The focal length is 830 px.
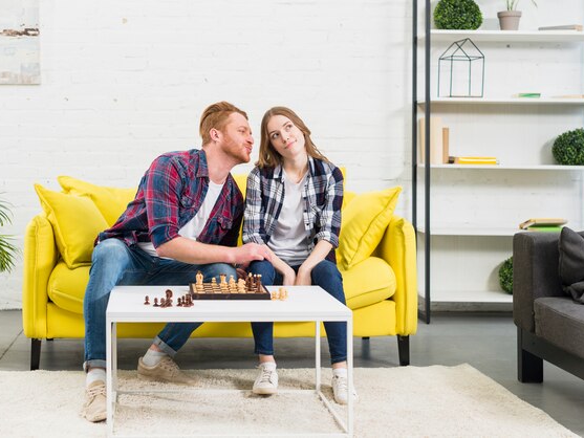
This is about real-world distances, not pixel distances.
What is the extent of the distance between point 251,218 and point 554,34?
229cm

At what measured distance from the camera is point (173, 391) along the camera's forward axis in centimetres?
280

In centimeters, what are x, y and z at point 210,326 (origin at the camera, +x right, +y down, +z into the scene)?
(-31, 40, 315)

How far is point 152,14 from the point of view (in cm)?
459

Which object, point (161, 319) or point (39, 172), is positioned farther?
point (39, 172)

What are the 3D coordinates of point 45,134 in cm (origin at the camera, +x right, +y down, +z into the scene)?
(-135, -46, 459)

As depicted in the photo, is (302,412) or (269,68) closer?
(302,412)

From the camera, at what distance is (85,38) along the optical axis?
4.58 meters

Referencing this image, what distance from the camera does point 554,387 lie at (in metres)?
2.98

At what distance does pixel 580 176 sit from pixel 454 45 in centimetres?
106

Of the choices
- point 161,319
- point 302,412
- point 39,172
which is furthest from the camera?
point 39,172

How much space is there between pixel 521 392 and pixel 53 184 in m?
2.83

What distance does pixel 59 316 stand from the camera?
3.18 meters

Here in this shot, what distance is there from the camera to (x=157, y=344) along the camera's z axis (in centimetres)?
296

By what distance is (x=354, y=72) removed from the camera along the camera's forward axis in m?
4.68

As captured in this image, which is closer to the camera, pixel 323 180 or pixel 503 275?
pixel 323 180

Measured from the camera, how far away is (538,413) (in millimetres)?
2575

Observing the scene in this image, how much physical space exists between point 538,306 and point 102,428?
1491 millimetres

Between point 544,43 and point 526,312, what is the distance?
232 centimetres

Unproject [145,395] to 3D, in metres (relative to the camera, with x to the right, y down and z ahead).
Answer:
(-0.48, 0.58, 2.76)

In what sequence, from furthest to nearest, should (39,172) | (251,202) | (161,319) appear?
(39,172), (251,202), (161,319)

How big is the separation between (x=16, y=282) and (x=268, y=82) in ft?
5.89

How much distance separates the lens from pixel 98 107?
15.1 feet
